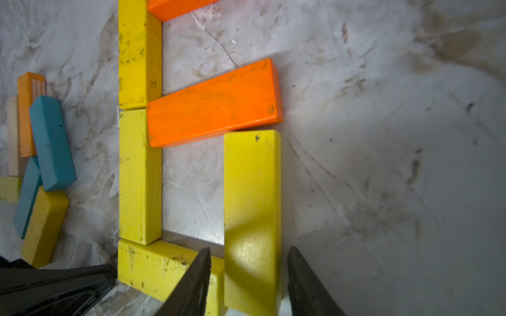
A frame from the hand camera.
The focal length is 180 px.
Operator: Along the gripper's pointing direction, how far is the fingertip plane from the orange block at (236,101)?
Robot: 33 mm.
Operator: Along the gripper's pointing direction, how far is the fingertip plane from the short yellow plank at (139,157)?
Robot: 47 mm.
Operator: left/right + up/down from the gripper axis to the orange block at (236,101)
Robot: Left: 8 mm and up: 70 mm.
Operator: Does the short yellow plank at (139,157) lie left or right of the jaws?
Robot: Left.
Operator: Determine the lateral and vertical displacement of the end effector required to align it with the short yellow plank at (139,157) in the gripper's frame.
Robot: Left: 77 mm and up: 33 mm.
